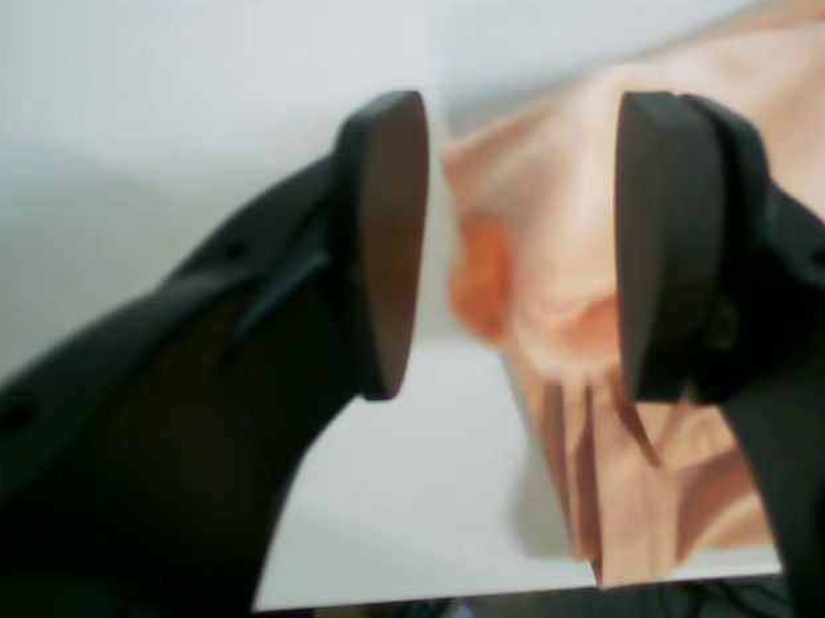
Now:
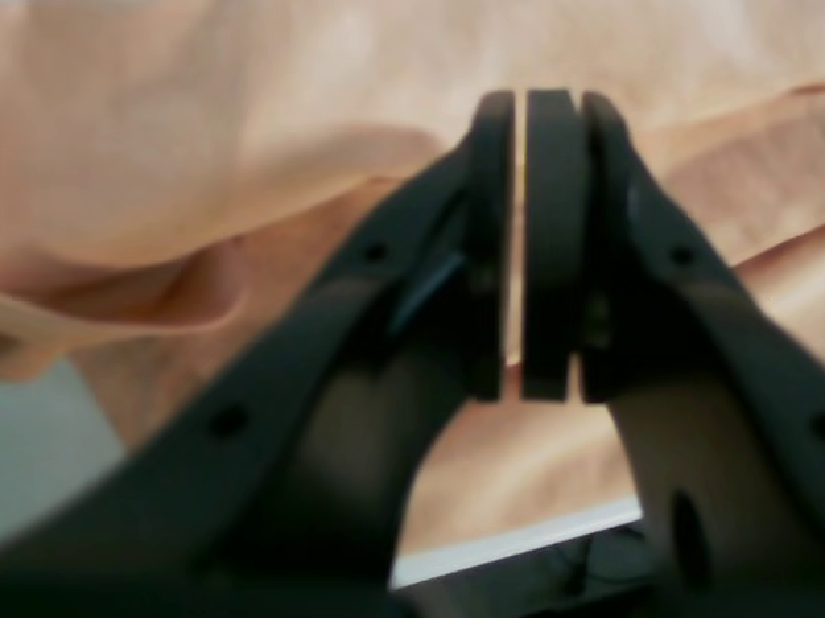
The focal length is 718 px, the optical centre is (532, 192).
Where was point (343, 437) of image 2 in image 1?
on the gripper
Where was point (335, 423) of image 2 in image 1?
on the gripper
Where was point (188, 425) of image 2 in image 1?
on the gripper
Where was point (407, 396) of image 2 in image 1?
on the gripper
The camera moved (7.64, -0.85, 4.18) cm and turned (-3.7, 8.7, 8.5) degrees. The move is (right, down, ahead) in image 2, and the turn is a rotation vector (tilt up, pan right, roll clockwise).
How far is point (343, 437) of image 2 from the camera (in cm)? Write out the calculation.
In image 1: it moves with the camera, so can't triangulate
Depth by eye ≈ 7.1 cm
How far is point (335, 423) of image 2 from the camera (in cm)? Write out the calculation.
In image 1: it moves with the camera, so can't triangulate
Depth by eye ≈ 6.8 cm
